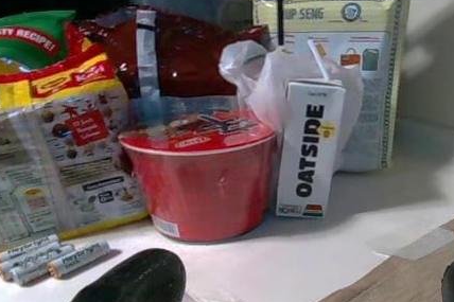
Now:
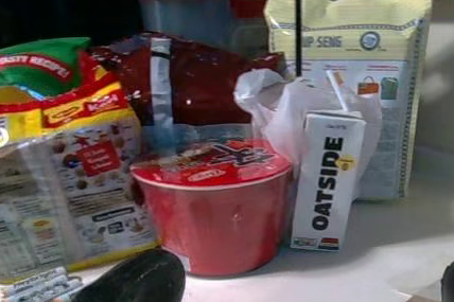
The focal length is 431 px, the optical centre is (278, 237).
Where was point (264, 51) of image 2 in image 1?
[249, 24]
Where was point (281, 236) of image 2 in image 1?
[266, 204]
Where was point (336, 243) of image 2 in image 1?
[320, 209]
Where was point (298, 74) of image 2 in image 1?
[280, 44]
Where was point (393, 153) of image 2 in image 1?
[375, 123]
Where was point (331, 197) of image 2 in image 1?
[313, 164]
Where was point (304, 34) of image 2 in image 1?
[287, 6]
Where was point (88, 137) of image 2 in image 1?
[76, 106]
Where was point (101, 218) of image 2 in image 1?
[91, 188]
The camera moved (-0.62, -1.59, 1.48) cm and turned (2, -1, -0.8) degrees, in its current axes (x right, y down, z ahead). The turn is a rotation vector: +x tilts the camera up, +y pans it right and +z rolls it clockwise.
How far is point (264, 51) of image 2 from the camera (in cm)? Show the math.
Same point in image 1: (249, 24)
Lens distortion: small
Without the rotation = (249, 24) rotated by (-2, 1, 0.8) degrees = (260, 42)
Parallax in y = 42 - 51 = -9 px, too small to triangulate
Estimated depth ≈ 45.7 cm
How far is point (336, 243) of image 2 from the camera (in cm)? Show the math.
Same point in image 1: (320, 209)
Lens distortion: small
Without the rotation = (320, 209) rotated by (-2, 1, 0.8) degrees = (328, 225)
Parallax in y = 225 - 243 = -18 px
Pixels from centre = 225 - 237 = -12 px
Depth = (focal length × move down - pixels from centre × move ahead) / parallax = (431 × (-1.59) - (-12) × 1.48) / (-18) = (-685.29 - (-17.76)) / (-18) = -667.53 / (-18) = 37.1 cm
